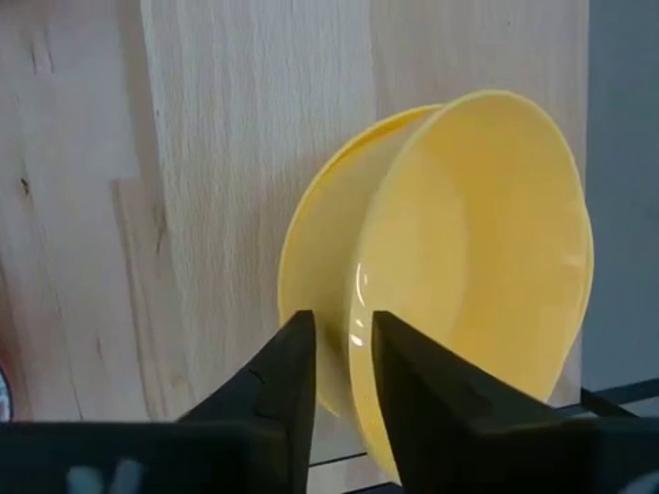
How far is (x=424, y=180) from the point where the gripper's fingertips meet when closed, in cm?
7.5

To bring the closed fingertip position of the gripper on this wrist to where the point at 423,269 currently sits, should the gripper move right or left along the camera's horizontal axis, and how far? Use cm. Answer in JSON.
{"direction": "right", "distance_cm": 3.3}

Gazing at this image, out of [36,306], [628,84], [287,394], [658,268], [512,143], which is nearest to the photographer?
[287,394]

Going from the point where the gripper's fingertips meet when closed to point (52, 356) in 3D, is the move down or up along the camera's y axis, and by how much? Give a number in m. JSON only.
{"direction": "down", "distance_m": 0.057}

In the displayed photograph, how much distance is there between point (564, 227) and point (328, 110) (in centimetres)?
10.0

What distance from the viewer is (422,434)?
7.4cm

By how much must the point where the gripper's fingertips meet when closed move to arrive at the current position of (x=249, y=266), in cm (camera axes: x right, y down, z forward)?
(-3.7, -1.1, 7.2)

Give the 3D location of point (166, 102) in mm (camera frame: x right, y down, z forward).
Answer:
(-62, -55, 164)

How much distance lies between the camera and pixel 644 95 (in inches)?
56.65

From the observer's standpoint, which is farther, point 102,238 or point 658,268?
point 658,268

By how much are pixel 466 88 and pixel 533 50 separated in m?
0.038

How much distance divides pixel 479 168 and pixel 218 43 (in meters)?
0.108

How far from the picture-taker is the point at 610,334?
1506 mm

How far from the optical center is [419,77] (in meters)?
0.192

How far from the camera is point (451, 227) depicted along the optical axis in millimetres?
176

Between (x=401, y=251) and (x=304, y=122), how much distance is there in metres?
0.065

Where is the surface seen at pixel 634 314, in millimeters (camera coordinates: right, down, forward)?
(1007, 225, 1526)

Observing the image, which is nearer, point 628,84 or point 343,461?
point 343,461

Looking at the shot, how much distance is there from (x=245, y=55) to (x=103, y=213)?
18.2cm

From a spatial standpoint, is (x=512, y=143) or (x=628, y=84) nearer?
(x=512, y=143)

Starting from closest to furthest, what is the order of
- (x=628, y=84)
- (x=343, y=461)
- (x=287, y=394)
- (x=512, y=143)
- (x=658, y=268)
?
(x=287, y=394)
(x=512, y=143)
(x=343, y=461)
(x=628, y=84)
(x=658, y=268)

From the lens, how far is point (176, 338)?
321 mm

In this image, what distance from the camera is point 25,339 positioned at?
0.291 metres

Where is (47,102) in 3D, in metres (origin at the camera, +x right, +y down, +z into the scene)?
(-0.184, -0.094, 0.276)

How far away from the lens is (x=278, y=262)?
18.5 cm

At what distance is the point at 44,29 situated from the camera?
0.270 meters
